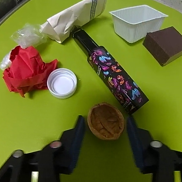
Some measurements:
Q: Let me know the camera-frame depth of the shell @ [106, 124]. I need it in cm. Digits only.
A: 11.9
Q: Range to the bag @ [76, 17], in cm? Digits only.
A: 14.3
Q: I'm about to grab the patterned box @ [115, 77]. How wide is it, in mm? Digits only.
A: 25
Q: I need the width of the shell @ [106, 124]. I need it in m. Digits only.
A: 0.036
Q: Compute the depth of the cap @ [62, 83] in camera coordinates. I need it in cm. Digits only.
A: 13.6
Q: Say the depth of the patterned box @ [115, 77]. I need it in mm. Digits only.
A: 130
